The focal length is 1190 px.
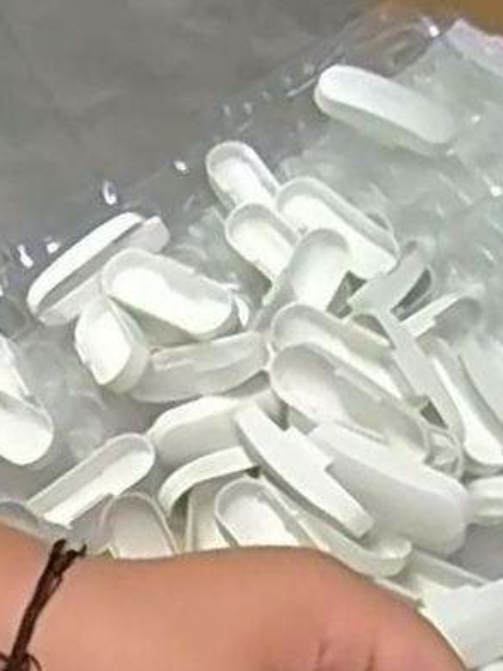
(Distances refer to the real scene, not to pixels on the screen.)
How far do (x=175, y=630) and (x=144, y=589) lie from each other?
0.050ft

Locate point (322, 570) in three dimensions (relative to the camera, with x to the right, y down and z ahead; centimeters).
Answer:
(1.8, 6.0, 30.1)

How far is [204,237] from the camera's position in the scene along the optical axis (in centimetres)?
54.8

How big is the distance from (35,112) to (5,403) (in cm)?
105.3

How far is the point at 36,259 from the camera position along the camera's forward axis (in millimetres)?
528

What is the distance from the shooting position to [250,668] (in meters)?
0.289

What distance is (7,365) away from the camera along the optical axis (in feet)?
1.609

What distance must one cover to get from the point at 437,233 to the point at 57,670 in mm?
303

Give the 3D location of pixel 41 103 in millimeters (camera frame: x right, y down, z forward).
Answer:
(-256, -280, 1483)

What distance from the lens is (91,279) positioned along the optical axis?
1.697 feet

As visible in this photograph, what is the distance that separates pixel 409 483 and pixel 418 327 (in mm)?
92

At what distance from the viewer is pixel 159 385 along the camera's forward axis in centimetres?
46.3

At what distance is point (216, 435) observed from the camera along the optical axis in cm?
45.4

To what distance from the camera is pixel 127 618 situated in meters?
0.292

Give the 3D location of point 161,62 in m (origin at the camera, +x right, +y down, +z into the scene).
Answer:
(-0.111, -0.331, 1.500)

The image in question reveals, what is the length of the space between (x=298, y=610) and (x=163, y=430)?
0.174m

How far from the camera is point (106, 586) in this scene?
30.2cm

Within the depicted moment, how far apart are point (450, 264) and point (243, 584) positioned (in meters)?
0.265
